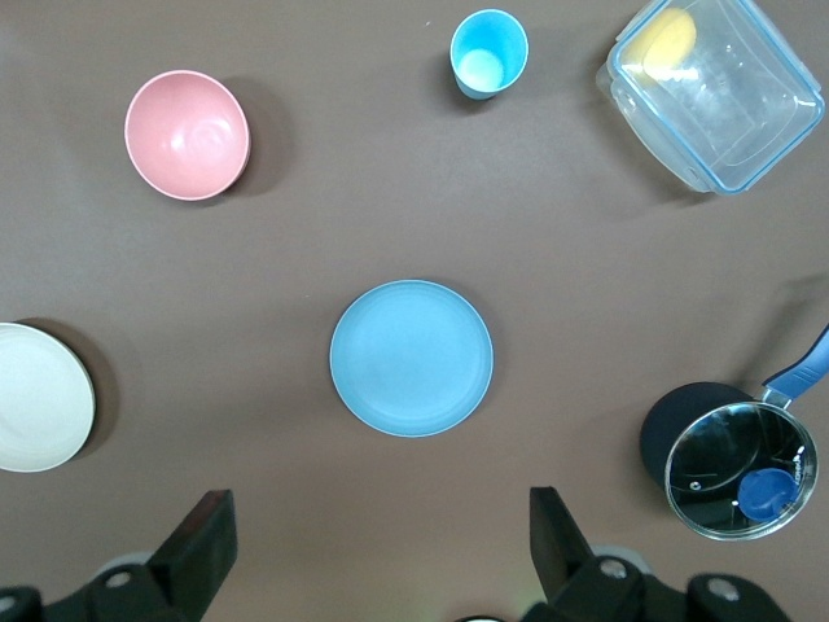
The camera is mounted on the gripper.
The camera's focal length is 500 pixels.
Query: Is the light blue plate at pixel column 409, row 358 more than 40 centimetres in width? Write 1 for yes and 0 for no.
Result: 0
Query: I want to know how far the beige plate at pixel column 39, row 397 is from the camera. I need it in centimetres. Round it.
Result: 64 centimetres.
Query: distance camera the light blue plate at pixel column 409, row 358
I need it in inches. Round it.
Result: 25 inches.
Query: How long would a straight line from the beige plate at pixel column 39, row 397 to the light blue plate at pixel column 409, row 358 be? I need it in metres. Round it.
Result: 0.48 metres.
